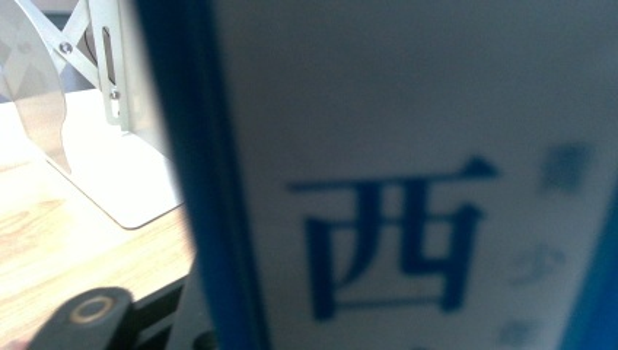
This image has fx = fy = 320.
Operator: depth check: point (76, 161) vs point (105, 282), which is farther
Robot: point (76, 161)
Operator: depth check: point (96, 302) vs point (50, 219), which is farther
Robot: point (50, 219)
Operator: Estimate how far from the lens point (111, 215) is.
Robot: 10.4 inches
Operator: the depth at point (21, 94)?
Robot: 9.8 inches
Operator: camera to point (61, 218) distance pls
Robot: 9.9 inches
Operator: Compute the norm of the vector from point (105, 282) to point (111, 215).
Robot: 2.6 inches
